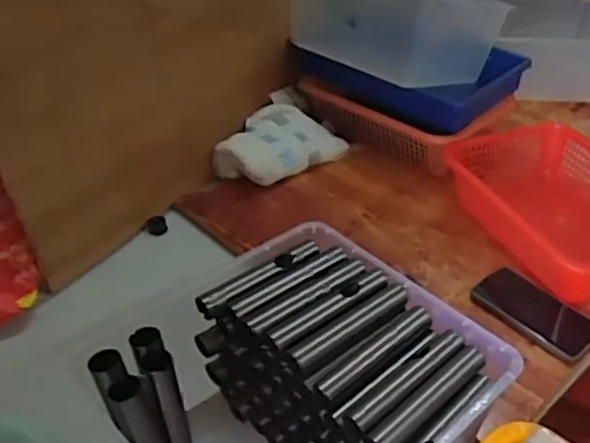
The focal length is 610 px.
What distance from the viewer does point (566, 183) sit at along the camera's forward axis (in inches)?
38.14

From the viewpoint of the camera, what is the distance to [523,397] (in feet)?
2.10

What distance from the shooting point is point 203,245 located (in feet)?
2.98

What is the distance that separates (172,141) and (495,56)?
54.6 centimetres

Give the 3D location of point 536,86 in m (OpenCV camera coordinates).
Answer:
(0.473, -0.267, 1.137)

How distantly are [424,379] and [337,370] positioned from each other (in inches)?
3.16

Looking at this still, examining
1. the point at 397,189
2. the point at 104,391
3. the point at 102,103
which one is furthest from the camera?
the point at 397,189

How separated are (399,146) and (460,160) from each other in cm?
11.8

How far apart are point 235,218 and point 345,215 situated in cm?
15.8

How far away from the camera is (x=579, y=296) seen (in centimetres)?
75.4

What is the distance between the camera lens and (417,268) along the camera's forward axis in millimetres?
814

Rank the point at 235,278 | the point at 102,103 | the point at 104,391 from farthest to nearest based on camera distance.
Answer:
the point at 102,103
the point at 235,278
the point at 104,391

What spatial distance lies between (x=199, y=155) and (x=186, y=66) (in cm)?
14.2

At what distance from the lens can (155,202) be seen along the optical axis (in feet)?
3.12

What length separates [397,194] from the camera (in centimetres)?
95.9

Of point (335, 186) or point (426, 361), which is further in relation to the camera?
point (335, 186)

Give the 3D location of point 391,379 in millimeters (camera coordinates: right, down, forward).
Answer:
(89, 146, 553)

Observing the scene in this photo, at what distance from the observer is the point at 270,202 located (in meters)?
0.96

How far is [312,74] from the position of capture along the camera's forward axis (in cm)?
105.9

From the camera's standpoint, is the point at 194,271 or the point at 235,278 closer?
the point at 235,278

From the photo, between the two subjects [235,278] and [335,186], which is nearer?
[235,278]

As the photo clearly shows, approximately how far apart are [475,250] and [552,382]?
238 mm

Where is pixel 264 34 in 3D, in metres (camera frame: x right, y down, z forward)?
(-0.040, -0.292, 1.004)
